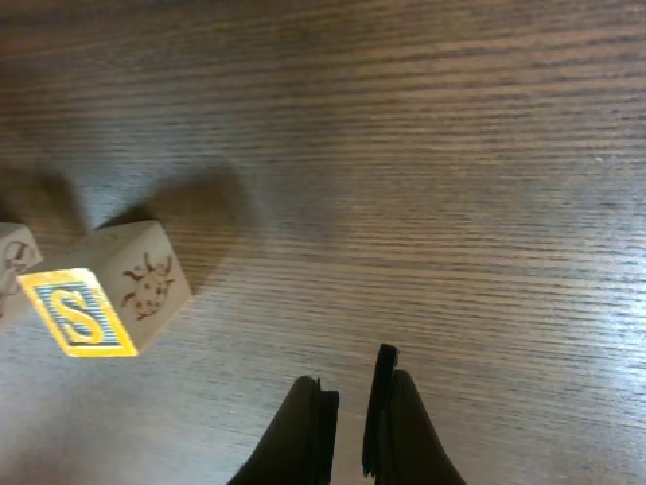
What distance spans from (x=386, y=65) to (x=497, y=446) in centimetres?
12.4

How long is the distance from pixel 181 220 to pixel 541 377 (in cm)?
11.9

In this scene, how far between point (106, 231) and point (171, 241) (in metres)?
0.022

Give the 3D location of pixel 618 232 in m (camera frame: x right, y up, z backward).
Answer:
(0.069, 0.002, -0.101)

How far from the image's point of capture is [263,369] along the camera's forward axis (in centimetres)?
16.0

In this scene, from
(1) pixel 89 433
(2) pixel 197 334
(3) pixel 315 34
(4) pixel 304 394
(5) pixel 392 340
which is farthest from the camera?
(1) pixel 89 433

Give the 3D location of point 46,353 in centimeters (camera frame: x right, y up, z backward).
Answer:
(-12.7, -5.1, -20.0)

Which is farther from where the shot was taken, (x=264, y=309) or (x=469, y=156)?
(x=264, y=309)

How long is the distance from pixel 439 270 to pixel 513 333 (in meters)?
0.028

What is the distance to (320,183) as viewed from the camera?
0.388ft

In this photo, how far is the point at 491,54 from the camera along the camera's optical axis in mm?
92

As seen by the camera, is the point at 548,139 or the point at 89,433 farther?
the point at 89,433

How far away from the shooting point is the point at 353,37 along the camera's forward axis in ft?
0.324

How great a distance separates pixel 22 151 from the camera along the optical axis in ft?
0.479

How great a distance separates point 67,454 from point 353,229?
0.747 feet

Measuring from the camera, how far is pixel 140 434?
20.8 cm

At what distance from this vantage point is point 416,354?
136mm

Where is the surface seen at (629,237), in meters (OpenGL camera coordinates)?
(0.072, 0.001, -0.101)

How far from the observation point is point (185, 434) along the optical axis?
0.643 feet

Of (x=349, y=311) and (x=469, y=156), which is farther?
(x=349, y=311)

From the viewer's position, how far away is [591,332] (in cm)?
11.4

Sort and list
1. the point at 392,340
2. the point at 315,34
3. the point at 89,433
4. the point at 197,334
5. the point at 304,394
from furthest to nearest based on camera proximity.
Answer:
the point at 89,433 > the point at 197,334 > the point at 392,340 > the point at 315,34 > the point at 304,394

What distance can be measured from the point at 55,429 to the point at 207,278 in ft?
0.526
